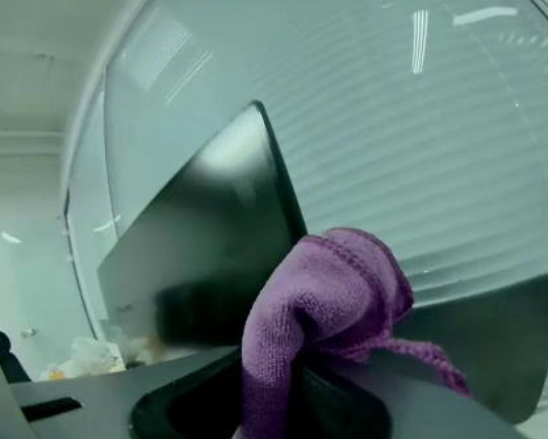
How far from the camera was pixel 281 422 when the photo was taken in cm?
6.6

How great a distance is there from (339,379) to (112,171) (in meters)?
0.967

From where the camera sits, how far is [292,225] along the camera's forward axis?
0.100m

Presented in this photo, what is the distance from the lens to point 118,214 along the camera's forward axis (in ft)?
2.128

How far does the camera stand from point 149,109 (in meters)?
0.497

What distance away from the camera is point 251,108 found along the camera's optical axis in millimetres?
114

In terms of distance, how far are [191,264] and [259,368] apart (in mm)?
92

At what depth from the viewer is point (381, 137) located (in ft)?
0.693

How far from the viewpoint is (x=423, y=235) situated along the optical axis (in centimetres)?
19.0

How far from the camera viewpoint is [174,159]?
1.391 ft

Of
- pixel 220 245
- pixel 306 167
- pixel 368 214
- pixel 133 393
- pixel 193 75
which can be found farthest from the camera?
pixel 193 75

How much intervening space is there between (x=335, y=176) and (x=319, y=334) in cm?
20.5

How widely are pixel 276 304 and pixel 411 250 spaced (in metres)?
0.197

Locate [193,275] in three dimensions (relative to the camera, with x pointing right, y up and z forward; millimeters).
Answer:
(-58, -40, 133)

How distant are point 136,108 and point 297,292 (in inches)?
30.78

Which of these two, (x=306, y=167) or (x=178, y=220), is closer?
(x=178, y=220)

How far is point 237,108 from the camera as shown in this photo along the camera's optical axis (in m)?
0.321

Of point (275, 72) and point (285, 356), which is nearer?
point (285, 356)

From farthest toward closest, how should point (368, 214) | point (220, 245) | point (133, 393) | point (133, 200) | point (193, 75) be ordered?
point (133, 200) → point (193, 75) → point (368, 214) → point (220, 245) → point (133, 393)

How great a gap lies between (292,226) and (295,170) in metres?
0.184

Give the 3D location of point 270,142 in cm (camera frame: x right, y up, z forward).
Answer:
(-0.2, 4.2, 10.6)

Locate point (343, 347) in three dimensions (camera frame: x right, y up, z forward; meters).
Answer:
(0.034, -0.060, 0.081)
